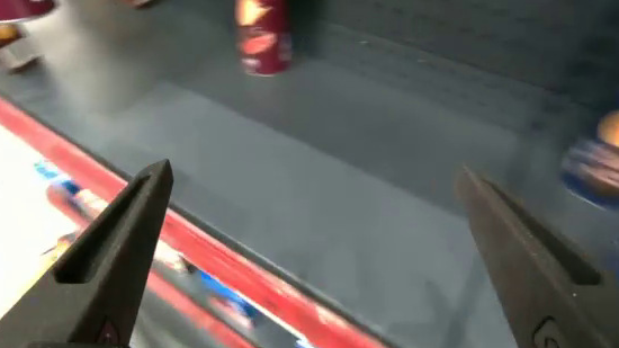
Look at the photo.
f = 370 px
Estimate the real-world distance between the blurred blue can at column 607, row 167 and pixel column 44, row 333. [centimeters] Leave out the unit. Answer: 43.2
does the shelf at column 359, row 128 exceed 75 centimeters in distance from the camera
(yes/no) Answer: No.
Does pixel column 395, row 315 sit beyond the 20 centimeters mark from the camera? (yes/no) Answer: Yes.
Between pixel column 98, row 21 and the shelf at column 359, row 128, how far is it, in centimeters? Leave out the unit. Answer: 40.6
Pixel column 535, row 189 from the maroon chip can at column 262, row 27, distance, in centimeters? Leave out the unit. Answer: 32.7
Range to the blurred blue can at column 607, row 167, in centimeters? Leave out the unit. Answer: 35.0
Is the camera closer to pixel column 535, row 189 than to the maroon chip can at column 262, row 27? (yes/no) Answer: Yes.
Could you figure out which of pixel column 98, row 21 and pixel column 44, row 333 is farther away? Answer: pixel column 98, row 21
